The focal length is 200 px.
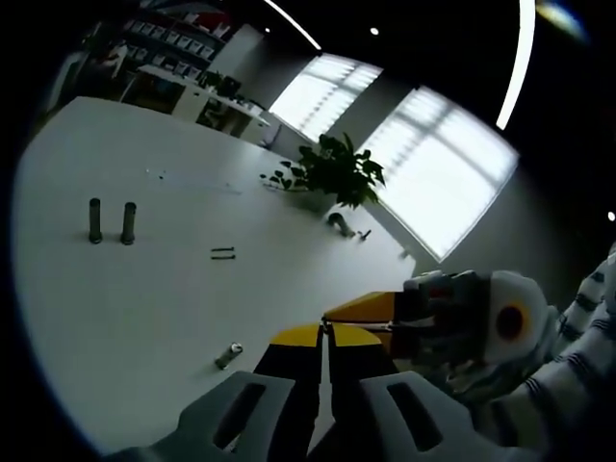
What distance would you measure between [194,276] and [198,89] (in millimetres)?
2728

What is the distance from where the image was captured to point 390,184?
2401 millimetres

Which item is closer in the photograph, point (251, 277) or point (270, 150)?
point (251, 277)

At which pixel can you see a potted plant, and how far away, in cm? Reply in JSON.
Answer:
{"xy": [332, 173], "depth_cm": 82.8}

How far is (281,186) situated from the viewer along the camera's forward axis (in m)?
0.87

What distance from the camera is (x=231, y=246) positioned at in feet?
1.25

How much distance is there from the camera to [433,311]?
0.410 feet

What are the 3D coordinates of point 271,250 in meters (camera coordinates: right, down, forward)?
(-0.119, 0.037, 0.468)

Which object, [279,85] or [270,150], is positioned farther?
[279,85]

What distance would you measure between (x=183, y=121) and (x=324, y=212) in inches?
32.59

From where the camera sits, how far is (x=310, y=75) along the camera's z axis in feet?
10.21

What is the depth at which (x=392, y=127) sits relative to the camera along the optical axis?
2.36 metres

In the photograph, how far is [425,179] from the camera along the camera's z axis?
2175 mm

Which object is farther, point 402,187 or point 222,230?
point 402,187

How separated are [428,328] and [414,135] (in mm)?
2734

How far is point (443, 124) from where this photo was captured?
6.587 ft

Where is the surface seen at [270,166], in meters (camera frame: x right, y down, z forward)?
(-0.270, -0.362, 1.003)

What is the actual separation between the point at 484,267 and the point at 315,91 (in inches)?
149.16
